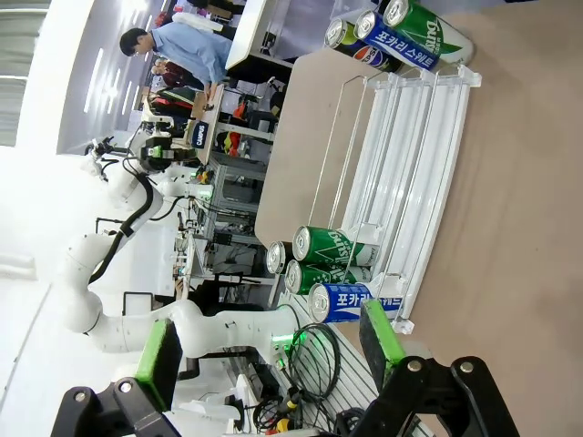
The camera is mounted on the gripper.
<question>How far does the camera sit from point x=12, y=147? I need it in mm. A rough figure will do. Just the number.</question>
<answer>3071</answer>
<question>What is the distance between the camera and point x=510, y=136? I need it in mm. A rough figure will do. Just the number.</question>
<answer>332</answer>
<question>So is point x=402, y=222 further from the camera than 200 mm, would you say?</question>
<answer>Yes</answer>
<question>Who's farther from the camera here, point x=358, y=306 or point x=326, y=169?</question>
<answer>point x=326, y=169</answer>
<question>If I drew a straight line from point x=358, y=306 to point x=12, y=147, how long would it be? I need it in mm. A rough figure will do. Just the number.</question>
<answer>4709</answer>
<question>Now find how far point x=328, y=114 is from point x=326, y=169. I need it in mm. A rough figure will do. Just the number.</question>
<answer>141</answer>
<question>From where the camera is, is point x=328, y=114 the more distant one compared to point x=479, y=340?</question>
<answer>Yes</answer>
